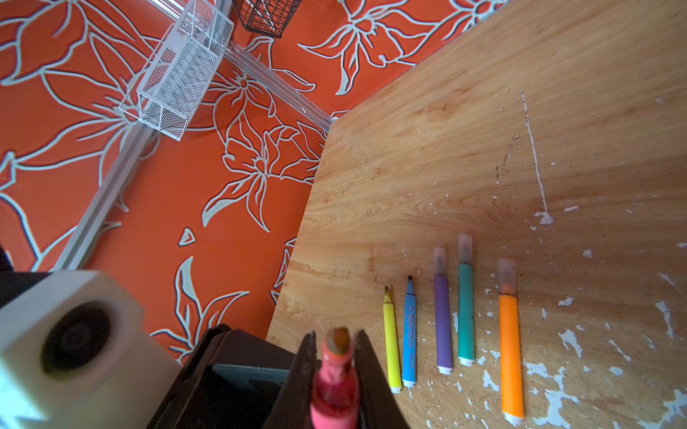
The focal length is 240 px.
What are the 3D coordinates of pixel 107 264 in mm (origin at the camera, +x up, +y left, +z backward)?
(-110, 468, -494)

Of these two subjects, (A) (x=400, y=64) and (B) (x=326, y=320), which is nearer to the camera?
(B) (x=326, y=320)

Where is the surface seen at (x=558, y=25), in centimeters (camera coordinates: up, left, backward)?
(22.4, -29.3, -31.5)

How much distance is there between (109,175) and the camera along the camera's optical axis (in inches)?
19.40

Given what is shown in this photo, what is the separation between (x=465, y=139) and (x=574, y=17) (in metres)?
0.17

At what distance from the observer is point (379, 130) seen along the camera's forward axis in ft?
1.84

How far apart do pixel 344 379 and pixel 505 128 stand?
0.37 metres

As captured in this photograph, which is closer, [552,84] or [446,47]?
[552,84]

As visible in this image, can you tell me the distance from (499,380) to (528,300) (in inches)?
3.06

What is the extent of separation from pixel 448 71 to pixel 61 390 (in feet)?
1.84

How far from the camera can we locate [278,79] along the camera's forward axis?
737 mm

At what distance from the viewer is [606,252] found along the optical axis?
20.6 centimetres

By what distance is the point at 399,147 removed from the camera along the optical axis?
480 mm

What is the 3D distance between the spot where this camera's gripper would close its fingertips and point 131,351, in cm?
8.7

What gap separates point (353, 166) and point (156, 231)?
476 millimetres

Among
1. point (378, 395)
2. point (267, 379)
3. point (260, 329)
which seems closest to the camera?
point (378, 395)

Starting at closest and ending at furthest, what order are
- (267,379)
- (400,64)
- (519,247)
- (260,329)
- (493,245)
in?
1. (267,379)
2. (519,247)
3. (493,245)
4. (400,64)
5. (260,329)

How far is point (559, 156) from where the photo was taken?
260 millimetres

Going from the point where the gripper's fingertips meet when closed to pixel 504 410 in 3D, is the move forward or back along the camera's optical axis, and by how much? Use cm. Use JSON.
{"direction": "forward", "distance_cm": 11.6}

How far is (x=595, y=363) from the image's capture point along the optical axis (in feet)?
0.62

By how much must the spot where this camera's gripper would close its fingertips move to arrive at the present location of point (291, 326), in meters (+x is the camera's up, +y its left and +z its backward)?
(-0.204, 0.100, -0.452)

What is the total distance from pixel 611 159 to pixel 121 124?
803 mm

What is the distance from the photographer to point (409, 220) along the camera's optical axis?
1.278 feet

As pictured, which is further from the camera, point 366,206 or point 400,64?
point 400,64

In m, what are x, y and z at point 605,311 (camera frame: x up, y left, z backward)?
(-0.079, -0.219, -0.194)

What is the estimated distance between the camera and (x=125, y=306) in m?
0.10

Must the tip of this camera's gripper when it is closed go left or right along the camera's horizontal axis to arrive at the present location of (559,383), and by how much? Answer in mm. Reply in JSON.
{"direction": "right", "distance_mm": 187}
